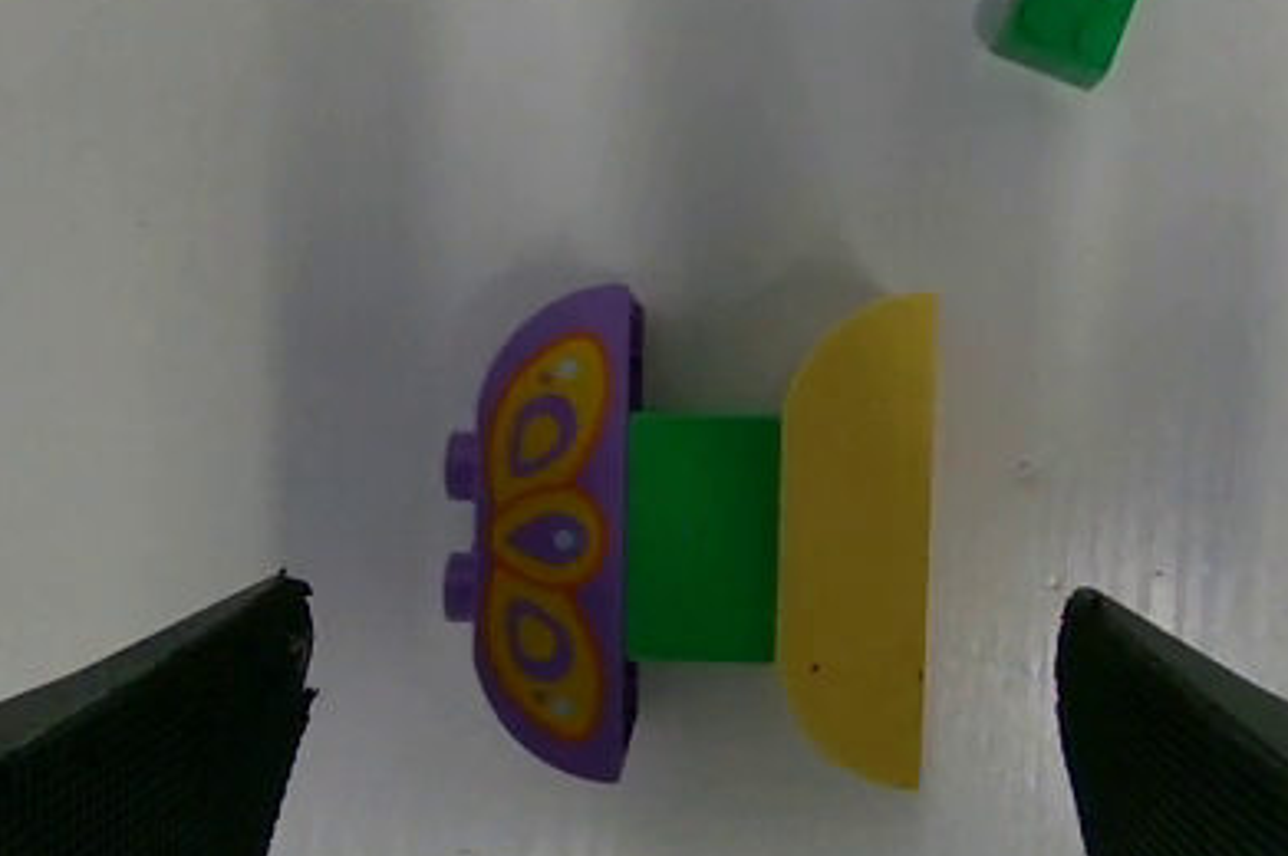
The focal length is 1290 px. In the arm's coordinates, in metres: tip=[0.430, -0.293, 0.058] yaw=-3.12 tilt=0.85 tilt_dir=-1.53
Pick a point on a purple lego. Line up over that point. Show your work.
Purple lego: at (532, 584)
Going straight down, the gripper lands at: (686, 595)
Gap right in the picture ≈ -0.019 m
Gap up in the picture ≈ 0.001 m
Picture right, in the arm's axes = (cos(yaw), sin(yaw)) = (cos(-3.12), sin(-3.12)) = (-1.000, -0.022)
Picture up, in the arm's axes = (-sin(yaw), cos(yaw)) = (0.022, -1.000)
Move = gap right × picture right + gap up × picture up = -0.019 × (-1.000, -0.022) + 0.001 × (0.022, -1.000) = (0.019, -0.001) m
Target = tip + move = (0.430, -0.293) + (0.019, -0.001) = (0.449, -0.294) m
Length of the move = √(0.019² + (-0.001)²) = 0.019 m
Lined up to begin with (within 0.02 m)? 0.019 < 0.02, so yes
